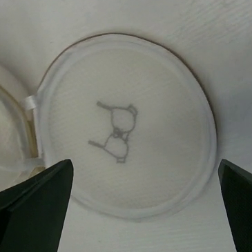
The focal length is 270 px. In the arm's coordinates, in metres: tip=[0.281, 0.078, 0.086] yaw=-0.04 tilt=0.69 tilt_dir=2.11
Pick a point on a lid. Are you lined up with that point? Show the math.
Lid: pixel (128, 130)
Where the gripper would land, going straight down: (181, 124)
Error right in the image ~ -0.047 m
Error up in the image ~ -0.012 m
Image right, in the arm's axes = (cos(yaw), sin(yaw)) = (cos(-0.04), sin(-0.04)) = (0.999, -0.040)
Image up, in the arm's axes = (-sin(yaw), cos(yaw)) = (0.040, 0.999)
Move = error right * image right + error up * image up = -0.047 * (0.999, -0.040) + (-0.012) * (0.040, 0.999) = (-0.047, -0.010) m
New position = tip + move = (0.281, 0.078) + (-0.047, -0.010) = (0.234, 0.068) m
Distance to move = sqrt((-0.047)**2 + (-0.010)**2) = 0.048 m
Lined up (within 0.02 m)? 0.048 >= 0.02, so no
